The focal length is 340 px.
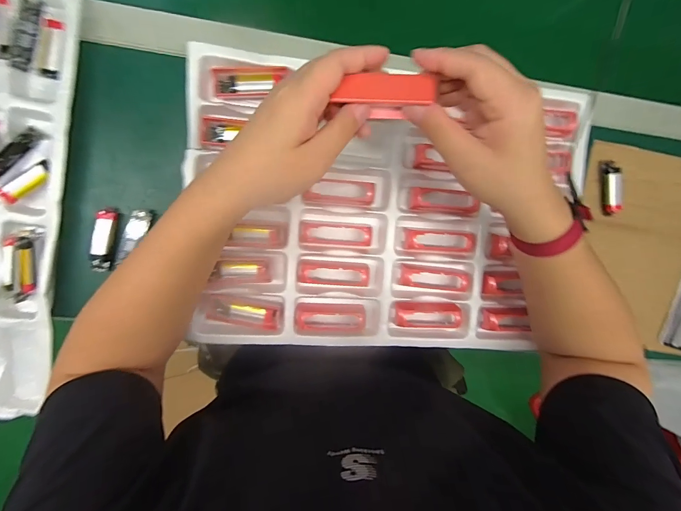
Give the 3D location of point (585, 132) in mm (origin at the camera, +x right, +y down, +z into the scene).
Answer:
(287, -144, 396)

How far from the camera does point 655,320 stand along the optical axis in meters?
0.47

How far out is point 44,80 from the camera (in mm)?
350

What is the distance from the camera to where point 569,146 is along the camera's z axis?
1.320 feet

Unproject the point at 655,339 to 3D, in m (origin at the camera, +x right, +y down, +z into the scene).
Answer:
(0.430, 0.115, 0.462)

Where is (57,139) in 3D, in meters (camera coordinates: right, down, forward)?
(-0.287, -0.118, 0.343)

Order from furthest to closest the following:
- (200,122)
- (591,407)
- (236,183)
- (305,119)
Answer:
(200,122)
(591,407)
(236,183)
(305,119)

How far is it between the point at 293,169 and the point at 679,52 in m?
0.74

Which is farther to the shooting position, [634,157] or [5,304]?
[634,157]

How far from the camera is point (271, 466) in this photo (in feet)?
1.02

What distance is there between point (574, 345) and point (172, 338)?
42.2 centimetres

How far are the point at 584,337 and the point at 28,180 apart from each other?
59.3 cm

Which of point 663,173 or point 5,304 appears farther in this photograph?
point 663,173

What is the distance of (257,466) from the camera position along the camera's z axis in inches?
11.94

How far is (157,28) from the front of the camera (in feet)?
1.22

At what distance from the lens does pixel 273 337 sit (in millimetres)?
390

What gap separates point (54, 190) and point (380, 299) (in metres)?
0.36

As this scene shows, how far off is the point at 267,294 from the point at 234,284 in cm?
3.8

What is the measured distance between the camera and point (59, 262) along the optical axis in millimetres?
358

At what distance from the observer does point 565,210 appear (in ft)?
0.93

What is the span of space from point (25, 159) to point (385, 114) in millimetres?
371

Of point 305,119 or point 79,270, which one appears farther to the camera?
point 79,270

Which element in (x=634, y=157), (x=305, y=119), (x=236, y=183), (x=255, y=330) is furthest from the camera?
(x=634, y=157)
